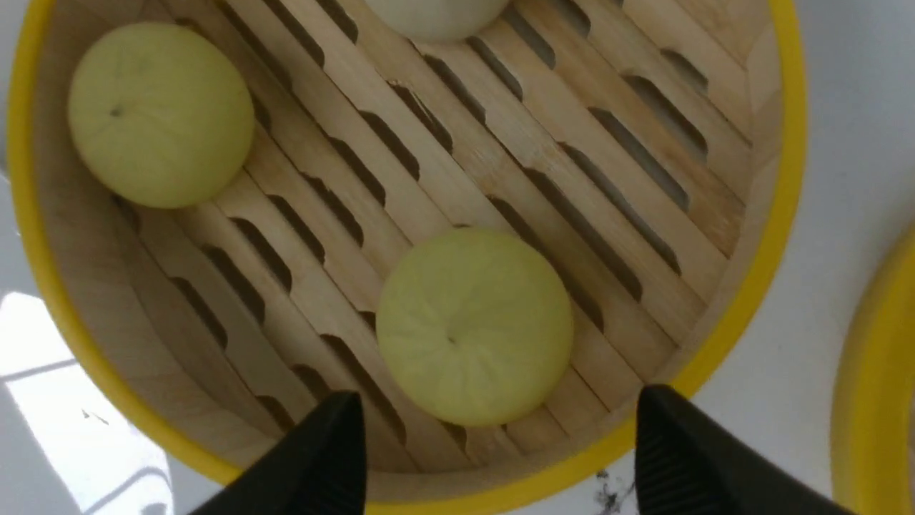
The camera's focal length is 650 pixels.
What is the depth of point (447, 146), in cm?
22.0
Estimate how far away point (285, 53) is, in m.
0.231
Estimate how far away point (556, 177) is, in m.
0.212
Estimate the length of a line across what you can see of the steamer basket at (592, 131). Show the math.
Physical size: about 21.3 cm
Edge pixels: (29, 257), (779, 257)
Size in pixels = 779 - 29 = 750 px
